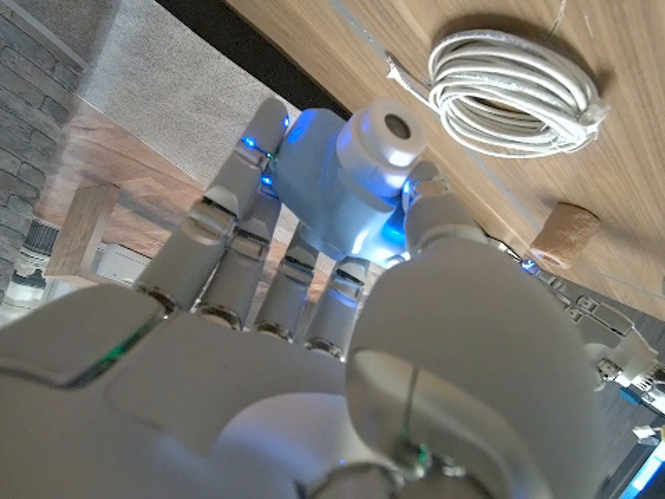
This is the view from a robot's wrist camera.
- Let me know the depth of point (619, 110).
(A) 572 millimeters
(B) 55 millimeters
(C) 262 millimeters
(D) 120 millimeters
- C
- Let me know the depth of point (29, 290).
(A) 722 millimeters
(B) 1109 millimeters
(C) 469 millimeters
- C
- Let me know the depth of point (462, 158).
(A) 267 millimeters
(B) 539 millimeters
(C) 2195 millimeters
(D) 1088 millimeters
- B
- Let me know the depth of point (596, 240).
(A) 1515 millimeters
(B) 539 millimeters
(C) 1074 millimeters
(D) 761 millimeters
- B
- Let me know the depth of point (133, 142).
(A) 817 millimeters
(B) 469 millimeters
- B
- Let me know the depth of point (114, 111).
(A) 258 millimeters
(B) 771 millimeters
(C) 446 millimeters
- C
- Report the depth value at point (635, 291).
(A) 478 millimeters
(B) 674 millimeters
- B
